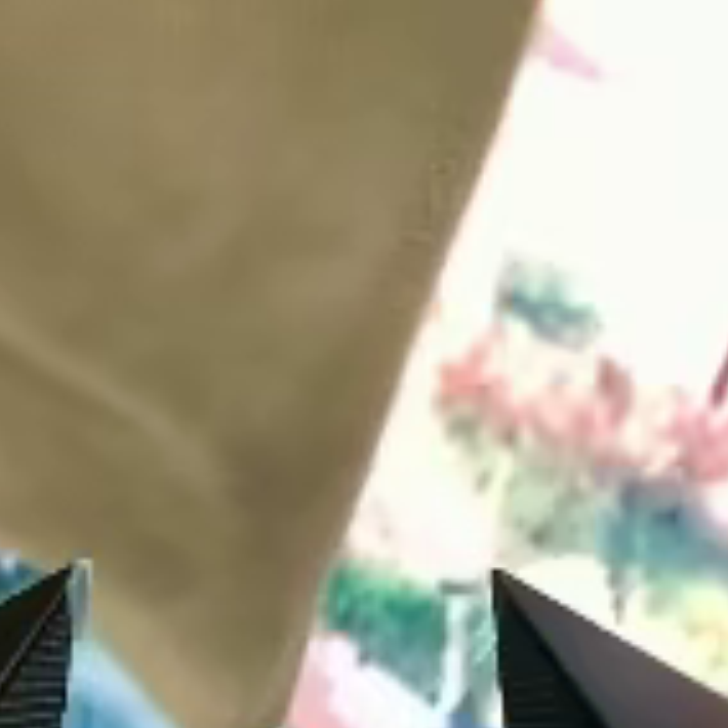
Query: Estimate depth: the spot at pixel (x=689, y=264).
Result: 22.9 centimeters
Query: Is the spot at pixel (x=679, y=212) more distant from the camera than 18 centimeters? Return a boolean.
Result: true
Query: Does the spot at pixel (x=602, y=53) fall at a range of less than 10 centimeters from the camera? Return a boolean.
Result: false
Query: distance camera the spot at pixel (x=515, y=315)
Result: 25.1 centimeters
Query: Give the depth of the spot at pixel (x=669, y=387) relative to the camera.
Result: 23.8 centimeters
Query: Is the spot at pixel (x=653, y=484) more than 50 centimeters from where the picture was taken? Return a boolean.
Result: false
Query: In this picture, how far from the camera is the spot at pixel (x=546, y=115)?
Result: 23.6 centimeters
